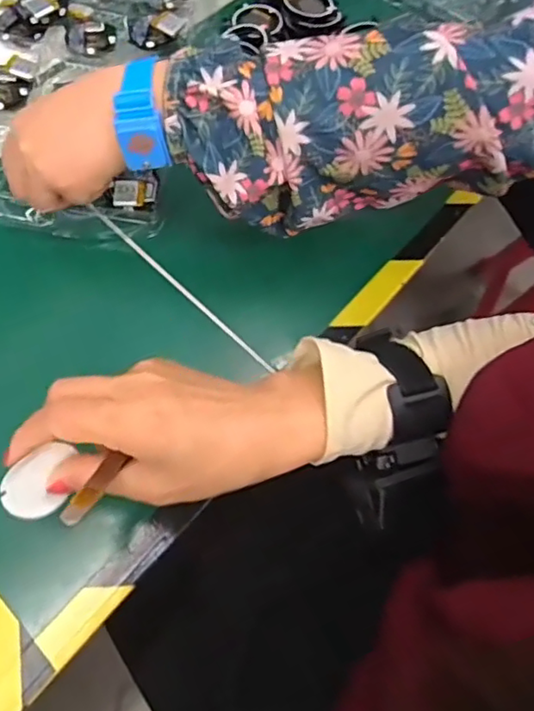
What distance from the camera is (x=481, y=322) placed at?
0.358 meters

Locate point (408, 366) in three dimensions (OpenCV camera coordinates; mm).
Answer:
(75, 3, 333)

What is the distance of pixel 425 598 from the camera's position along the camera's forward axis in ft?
0.999

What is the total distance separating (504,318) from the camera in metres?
0.357

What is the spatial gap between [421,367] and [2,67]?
39.1 centimetres

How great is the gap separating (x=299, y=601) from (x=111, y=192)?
1.137 ft

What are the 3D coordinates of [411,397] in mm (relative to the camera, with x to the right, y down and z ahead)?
(73, 19, 322)

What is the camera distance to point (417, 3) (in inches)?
21.18

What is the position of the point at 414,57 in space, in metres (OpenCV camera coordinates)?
(0.078, -0.158, 0.300)

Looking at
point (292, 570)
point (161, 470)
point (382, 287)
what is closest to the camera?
point (161, 470)

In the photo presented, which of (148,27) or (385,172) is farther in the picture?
(148,27)

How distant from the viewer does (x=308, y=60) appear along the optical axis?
0.309m

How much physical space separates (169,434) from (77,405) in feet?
0.147

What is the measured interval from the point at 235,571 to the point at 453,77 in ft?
1.343

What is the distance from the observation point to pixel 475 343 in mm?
340

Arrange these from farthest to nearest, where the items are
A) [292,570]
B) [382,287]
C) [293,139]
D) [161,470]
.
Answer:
[292,570] > [382,287] > [293,139] > [161,470]

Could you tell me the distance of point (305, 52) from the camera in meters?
0.312

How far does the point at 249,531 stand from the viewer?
52.1 centimetres

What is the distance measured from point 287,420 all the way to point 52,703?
89.3cm

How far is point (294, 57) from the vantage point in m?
0.312

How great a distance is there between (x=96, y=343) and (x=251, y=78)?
293mm

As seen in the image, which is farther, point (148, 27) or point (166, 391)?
point (148, 27)
